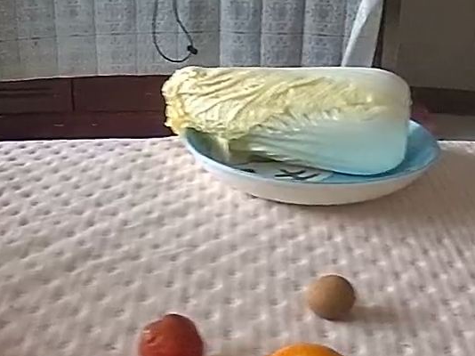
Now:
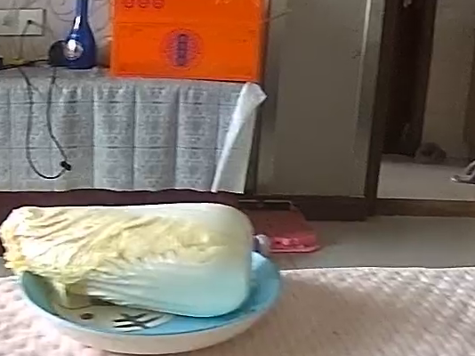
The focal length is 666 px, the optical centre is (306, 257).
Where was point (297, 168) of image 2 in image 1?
[420, 61]
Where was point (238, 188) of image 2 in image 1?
hidden
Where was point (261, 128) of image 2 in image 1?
[385, 19]
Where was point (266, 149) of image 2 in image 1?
[390, 41]
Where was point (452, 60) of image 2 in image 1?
out of view
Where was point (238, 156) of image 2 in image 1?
[365, 44]
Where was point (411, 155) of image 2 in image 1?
out of view
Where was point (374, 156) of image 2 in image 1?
out of view
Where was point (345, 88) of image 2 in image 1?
out of view
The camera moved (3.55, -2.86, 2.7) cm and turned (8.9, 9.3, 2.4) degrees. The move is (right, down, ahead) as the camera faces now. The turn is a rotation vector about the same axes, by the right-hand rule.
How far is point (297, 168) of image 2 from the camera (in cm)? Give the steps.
Same point in image 1: (420, 61)
Lens distortion: too large to triangulate
Depth ≈ 228.0 cm
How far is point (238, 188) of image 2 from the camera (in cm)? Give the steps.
Same point in image 1: hidden, so can't triangulate
Depth ≈ 183.7 cm
